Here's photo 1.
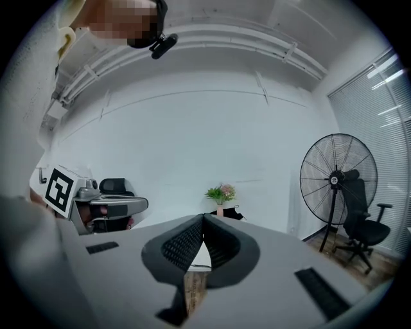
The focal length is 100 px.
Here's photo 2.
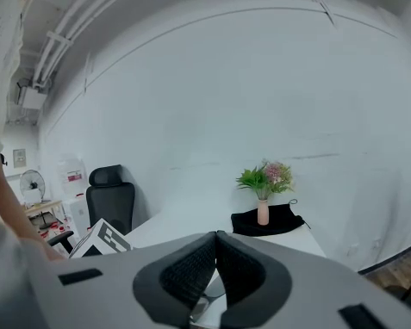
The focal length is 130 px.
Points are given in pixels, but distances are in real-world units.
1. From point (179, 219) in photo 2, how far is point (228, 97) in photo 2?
Just about 0.759 m.
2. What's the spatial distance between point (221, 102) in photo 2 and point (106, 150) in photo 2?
Somewhere around 1.054 m.
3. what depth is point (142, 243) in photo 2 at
Its depth is about 0.530 m.
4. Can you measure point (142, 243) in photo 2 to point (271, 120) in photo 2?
They're about 0.886 m apart.
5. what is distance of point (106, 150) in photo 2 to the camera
Roughly 1.033 m.
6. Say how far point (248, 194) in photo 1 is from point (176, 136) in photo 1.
My estimate is 0.933 m.
